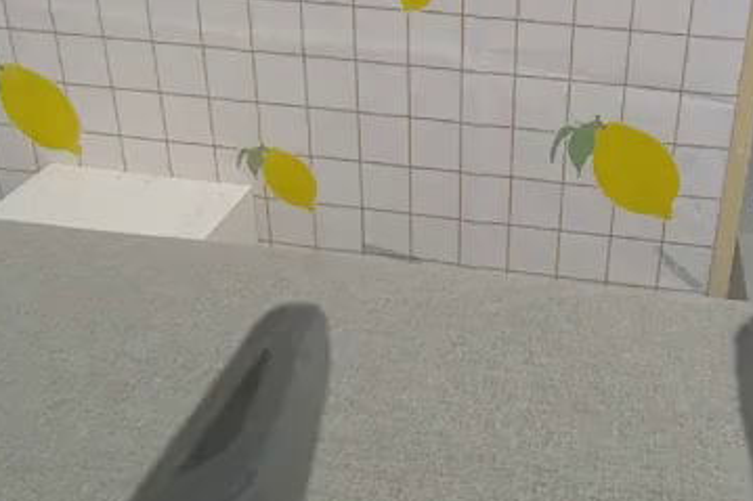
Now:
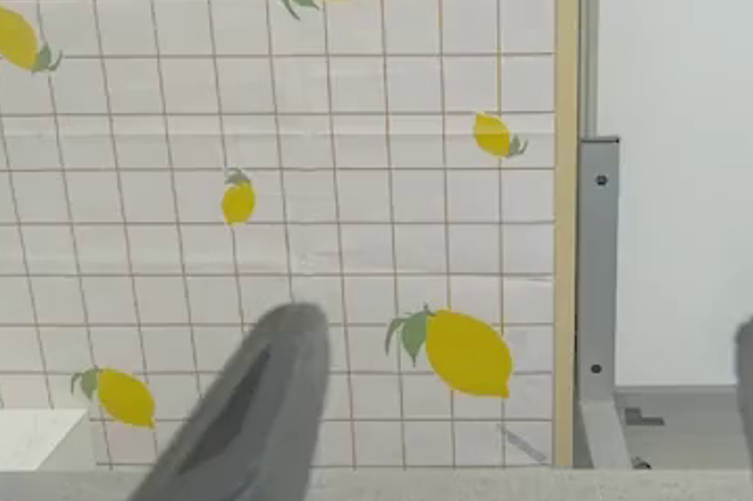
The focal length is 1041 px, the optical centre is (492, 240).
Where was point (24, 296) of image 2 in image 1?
[196, 66]
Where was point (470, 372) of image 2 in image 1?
[635, 189]
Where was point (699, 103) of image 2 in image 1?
out of view
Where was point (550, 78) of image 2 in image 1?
out of view
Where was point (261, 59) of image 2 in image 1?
out of view
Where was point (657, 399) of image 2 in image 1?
out of view
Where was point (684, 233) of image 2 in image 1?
out of view
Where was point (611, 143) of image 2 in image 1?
out of view
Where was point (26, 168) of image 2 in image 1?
out of view
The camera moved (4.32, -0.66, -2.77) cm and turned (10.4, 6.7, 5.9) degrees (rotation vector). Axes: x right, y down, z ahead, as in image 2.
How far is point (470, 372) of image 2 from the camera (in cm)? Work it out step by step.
Same point in image 1: (635, 189)
Lens distortion: small
With the camera's turn undone = (635, 189) rotated by (-10.4, -6.7, -5.9) degrees = (517, 370)
Disparity in x = 517 - 470 = 47 px
Pixels from centre = 517 - 492 = 25 px
Depth = (focal length * move right - pixels from centre * move ahead) / disparity = (1041 * 4.32 - 25 * (-2.77)) / 47 = (4497.12 - (-69.25)) / 47 = 4566.37 / 47 = 97.2 cm
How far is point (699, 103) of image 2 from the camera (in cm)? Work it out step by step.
Same point in image 1: out of view, so can't triangulate
Depth: about 106.0 cm
